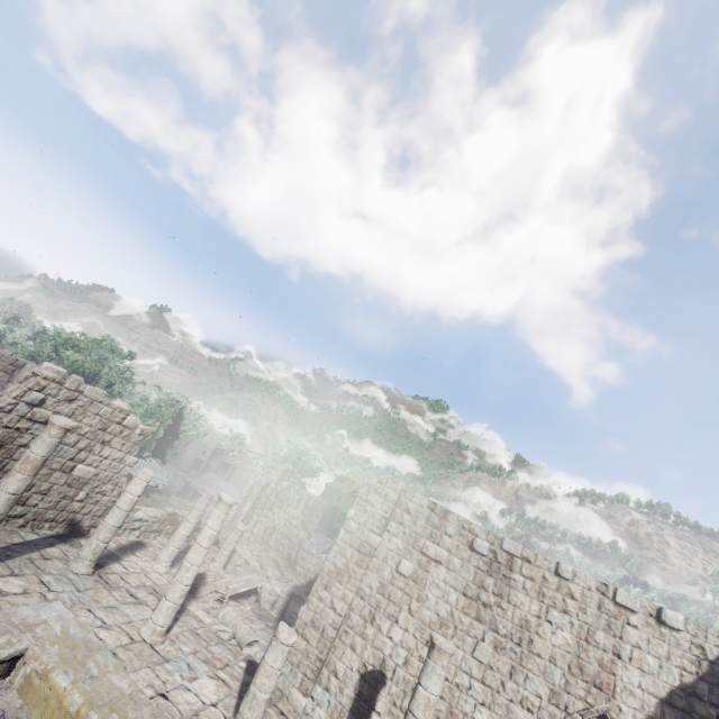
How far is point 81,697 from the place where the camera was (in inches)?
261

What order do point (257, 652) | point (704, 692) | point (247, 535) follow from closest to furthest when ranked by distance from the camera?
point (704, 692) → point (257, 652) → point (247, 535)

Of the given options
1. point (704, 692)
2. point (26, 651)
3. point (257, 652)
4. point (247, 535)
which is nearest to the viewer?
point (26, 651)

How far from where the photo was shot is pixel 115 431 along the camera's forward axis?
1356 centimetres

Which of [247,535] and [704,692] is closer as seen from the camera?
[704,692]

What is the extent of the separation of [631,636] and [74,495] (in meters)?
17.9

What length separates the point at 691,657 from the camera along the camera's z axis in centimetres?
893

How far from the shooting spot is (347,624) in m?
11.1

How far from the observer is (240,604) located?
15.0m

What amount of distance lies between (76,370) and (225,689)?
32.2m

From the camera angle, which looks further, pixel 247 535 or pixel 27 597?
pixel 247 535

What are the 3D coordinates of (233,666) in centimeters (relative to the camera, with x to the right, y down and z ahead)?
(-371, 902, 1055)

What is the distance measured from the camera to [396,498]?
12.0m

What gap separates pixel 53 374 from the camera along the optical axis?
11.5 m

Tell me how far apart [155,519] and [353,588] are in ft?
34.8

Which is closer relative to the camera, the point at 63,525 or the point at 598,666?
the point at 598,666

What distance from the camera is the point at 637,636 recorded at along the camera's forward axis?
30.7 ft

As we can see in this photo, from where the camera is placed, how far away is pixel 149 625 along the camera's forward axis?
384 inches

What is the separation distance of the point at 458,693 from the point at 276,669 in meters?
5.04

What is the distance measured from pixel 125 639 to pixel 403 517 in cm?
825

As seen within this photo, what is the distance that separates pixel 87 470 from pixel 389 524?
11.0m

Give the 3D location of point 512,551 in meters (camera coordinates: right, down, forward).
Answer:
(4.64, 5.80, 10.88)

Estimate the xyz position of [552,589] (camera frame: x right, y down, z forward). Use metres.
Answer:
(5.50, 6.56, 10.27)
